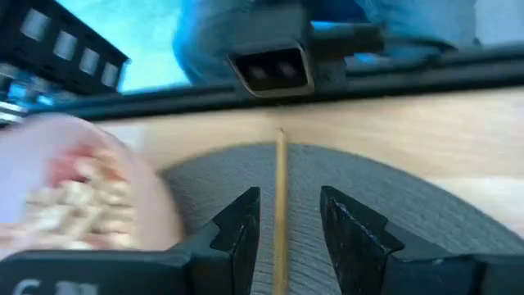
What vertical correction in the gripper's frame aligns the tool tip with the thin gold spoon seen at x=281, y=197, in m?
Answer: 0.030 m down
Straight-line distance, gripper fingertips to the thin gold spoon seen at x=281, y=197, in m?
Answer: Around 0.060 m
